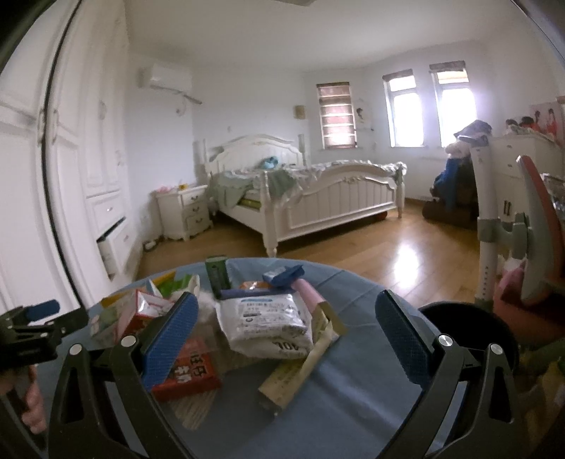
farther from camera: point column 367, row 263 or point column 231, row 63? -> point column 231, row 63
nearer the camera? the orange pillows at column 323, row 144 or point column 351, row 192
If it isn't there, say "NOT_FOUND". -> NOT_FOUND
Estimate, in the real 3D scene, the distance from point column 295, row 71 to point column 227, row 219. (in feet) -> 10.5
Locate a white plastic packet and estimate the distance from the camera (feet). If it isn't there, say "NOT_FOUND". -> column 265, row 317, 0.6 ft
At which pixel can you see a red box, and how far away, in feet? If it isn't there, say "NOT_FOUND". -> column 191, row 370, 0.5 ft
How far away from the viewer does the tan wrapper at column 299, row 370 sit (feet)? If it isn't there, say "NOT_FOUND". -> 0.5
